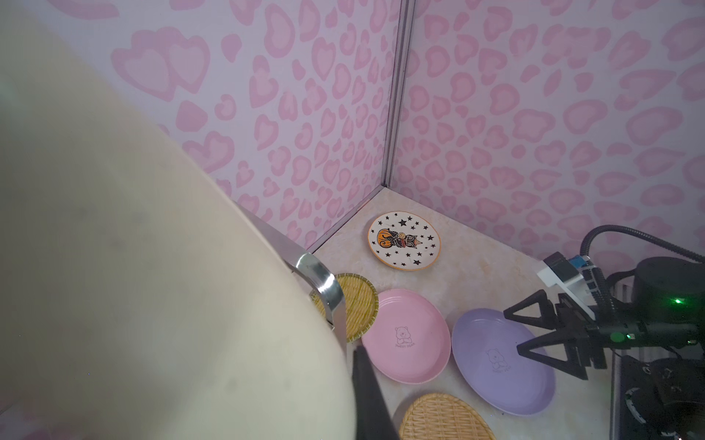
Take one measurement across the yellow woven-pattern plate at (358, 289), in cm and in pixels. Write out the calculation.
Actual size ≈ 14.5 cm
Edge pixels: (354, 274), (365, 332)
Size in the image = sqrt((365 - 354)^2 + (332 - 274)^2) = 59 px
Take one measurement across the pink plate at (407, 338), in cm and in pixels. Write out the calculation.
Actual size ≈ 19.2 cm
Edge pixels: (393, 379), (424, 298)
Size in the image = sqrt((424 - 393)^2 + (379 - 298)^2) = 87 px
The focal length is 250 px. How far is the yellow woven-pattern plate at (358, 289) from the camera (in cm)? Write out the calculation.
Distance = focal length * actual size / size in the image = 250 * 14.5 / 59 = 61.4 cm
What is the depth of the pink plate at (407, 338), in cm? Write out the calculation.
Distance = focal length * actual size / size in the image = 250 * 19.2 / 87 = 55.2 cm
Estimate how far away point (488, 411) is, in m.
0.475
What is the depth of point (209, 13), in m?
0.350
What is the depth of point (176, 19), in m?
0.324
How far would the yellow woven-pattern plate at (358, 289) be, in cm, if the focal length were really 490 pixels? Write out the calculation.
Distance = focal length * actual size / size in the image = 490 * 14.5 / 59 = 120.4 cm
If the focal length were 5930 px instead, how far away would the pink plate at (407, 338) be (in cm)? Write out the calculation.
Distance = focal length * actual size / size in the image = 5930 * 19.2 / 87 = 1308.7 cm
